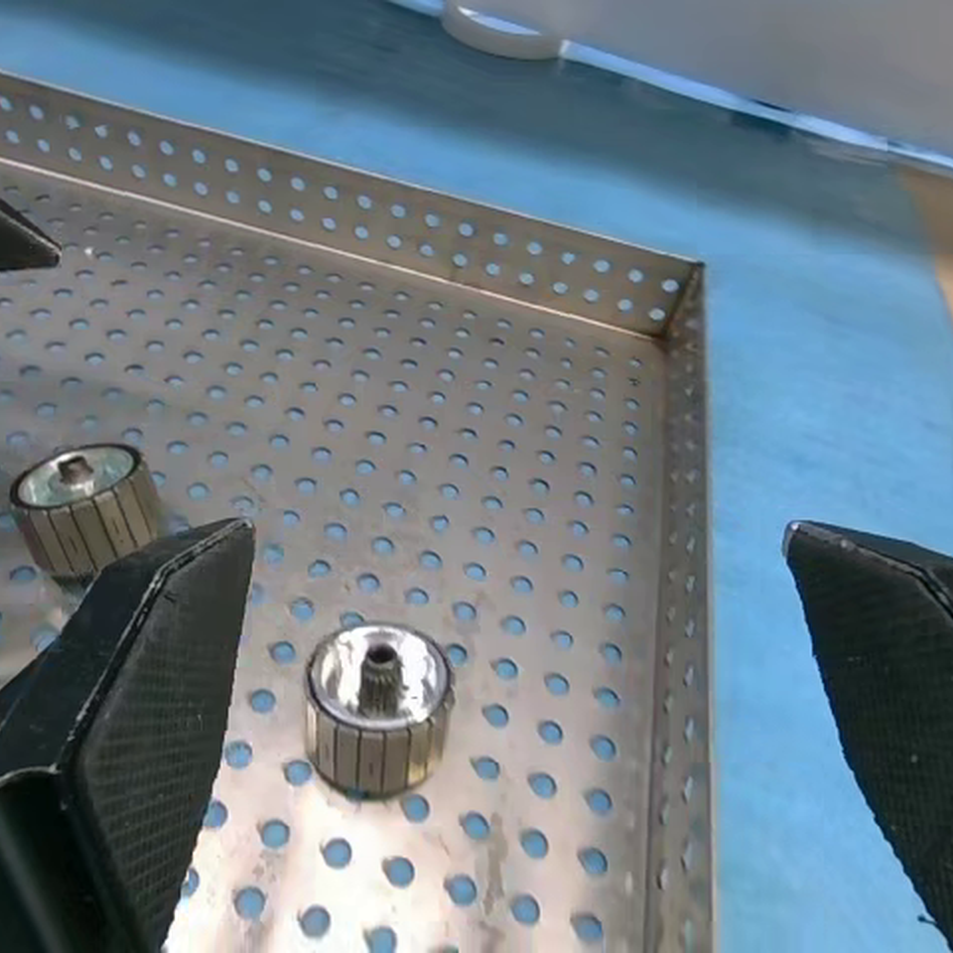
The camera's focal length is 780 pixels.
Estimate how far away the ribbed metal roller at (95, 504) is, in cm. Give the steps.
True size ≈ 3.3 cm
Edge pixels: (27, 539), (149, 478)
Apparent size = sqrt((149 - 27)^2 + (539 - 478)^2) = 136 px
Distance from the camera = focal length * true size / apparent size = 780 * 3.3 / 136 = 18.9 cm
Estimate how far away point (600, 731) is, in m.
0.202
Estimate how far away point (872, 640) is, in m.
0.083
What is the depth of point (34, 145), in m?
0.338
